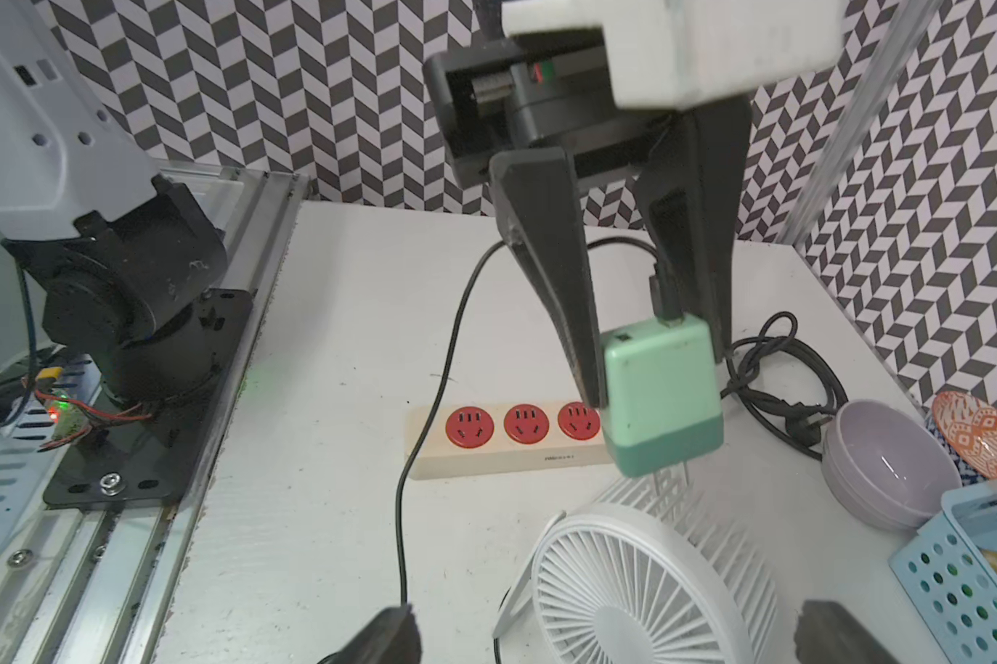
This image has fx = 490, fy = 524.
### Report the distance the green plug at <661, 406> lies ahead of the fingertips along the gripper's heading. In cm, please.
7.1 cm.

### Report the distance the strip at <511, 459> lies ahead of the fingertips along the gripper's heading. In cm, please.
24.4 cm.

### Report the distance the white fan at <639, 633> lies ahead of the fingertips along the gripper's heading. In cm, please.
9.3 cm.

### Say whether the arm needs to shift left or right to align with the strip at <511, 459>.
Left.

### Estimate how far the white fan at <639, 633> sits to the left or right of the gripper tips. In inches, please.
Right 1.1 in.

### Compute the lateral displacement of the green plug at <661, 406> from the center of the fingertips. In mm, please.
Right 24 mm.

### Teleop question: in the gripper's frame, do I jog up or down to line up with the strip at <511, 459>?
Down.

